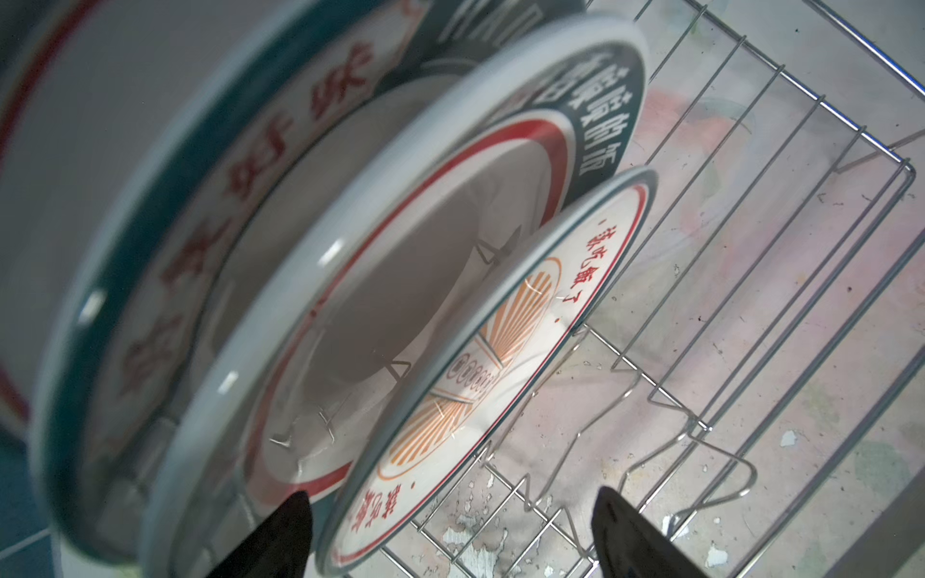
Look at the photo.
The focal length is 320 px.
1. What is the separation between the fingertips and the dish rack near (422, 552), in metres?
approx. 0.194 metres
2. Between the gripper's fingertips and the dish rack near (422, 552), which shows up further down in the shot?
the dish rack near (422, 552)
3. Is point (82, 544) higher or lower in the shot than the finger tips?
lower
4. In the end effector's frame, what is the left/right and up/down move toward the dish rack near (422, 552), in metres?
0.019 metres to the left, then 0.173 metres down
